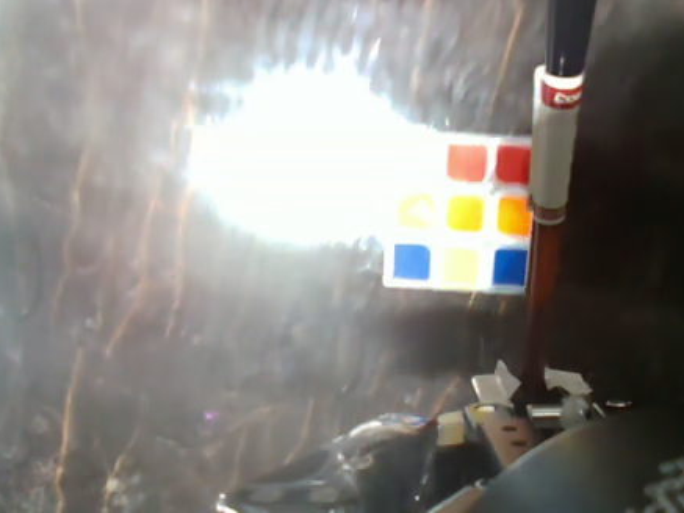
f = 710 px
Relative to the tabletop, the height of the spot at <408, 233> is 57 mm.
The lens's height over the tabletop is 309 mm.
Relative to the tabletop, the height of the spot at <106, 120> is 0 mm.
